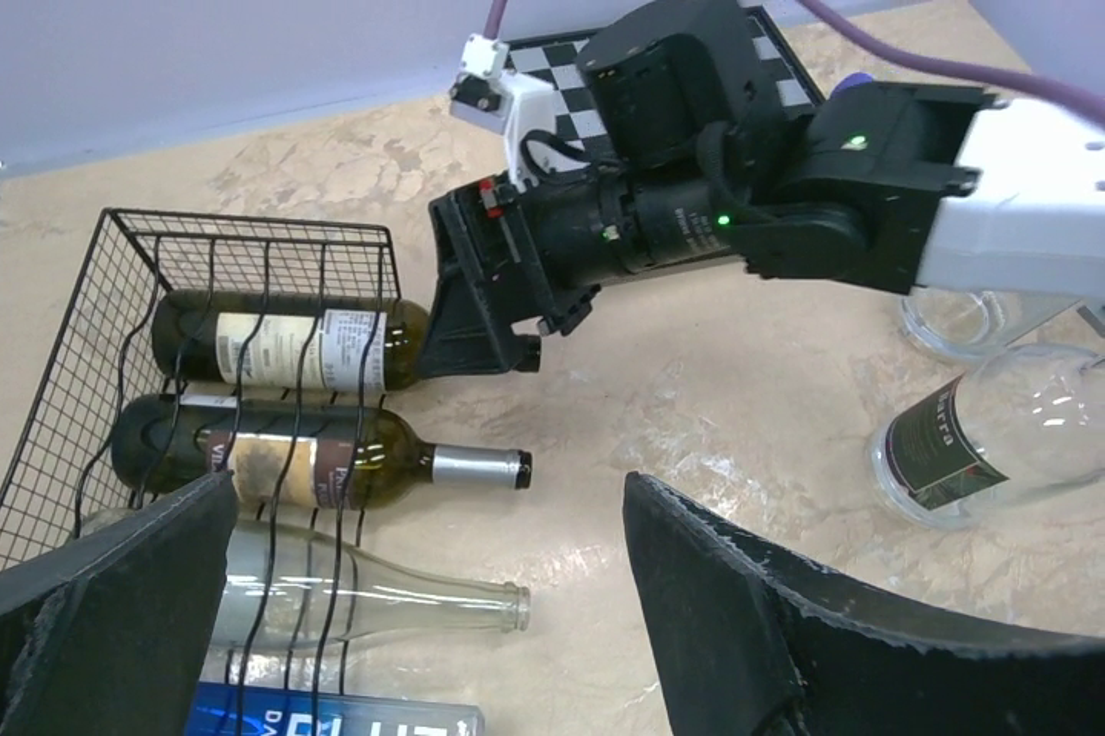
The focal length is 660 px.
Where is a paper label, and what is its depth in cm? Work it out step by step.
Location: (333, 341)
Edge pixels: (216, 347), (382, 351)
Size in the image = √((382 − 216)² + (351 − 347)²) = 166 px
Real size ≈ 12.4 cm
Distance from the camera = focal length × real size ÷ size in the image = 660 × 12.4 ÷ 166 = 49.3 cm
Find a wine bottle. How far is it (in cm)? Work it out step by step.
Location: (203, 322)
Edge pixels: (287, 387), (292, 295)
Size in the image = √((292 − 287)² + (387 − 295)²) = 92 px
Real size ≈ 7.0 cm
Distance from the camera = focal length × real size ÷ size in the image = 660 × 7.0 ÷ 92 = 50.2 cm
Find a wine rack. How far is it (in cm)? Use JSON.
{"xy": [40, 499], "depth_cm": 51.4}
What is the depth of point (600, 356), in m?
0.569
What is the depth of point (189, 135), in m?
0.679
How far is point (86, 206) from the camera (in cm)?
63.8
